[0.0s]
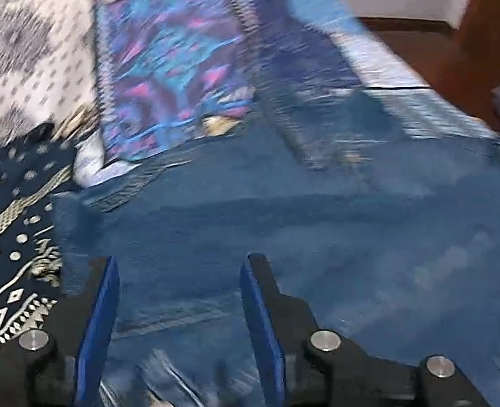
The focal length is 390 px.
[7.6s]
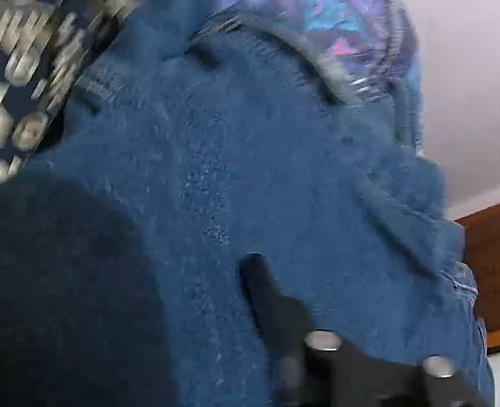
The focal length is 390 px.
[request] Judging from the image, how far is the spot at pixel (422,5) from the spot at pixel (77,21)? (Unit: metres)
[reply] 1.493 meters
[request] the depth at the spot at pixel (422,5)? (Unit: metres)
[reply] 1.255 meters
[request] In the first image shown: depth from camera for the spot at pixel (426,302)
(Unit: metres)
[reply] 0.286 meters
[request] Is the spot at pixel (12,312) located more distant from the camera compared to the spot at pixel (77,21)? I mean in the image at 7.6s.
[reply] No
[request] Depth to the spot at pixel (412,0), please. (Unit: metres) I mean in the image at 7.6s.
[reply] 1.245 meters
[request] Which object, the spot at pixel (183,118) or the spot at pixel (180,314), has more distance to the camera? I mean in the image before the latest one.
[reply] The spot at pixel (183,118)
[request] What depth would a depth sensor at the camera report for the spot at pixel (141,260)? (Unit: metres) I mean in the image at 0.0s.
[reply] 0.249 meters
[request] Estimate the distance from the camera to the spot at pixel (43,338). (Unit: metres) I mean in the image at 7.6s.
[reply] 0.069 meters
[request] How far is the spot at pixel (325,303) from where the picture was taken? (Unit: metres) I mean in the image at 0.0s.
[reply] 0.262 meters
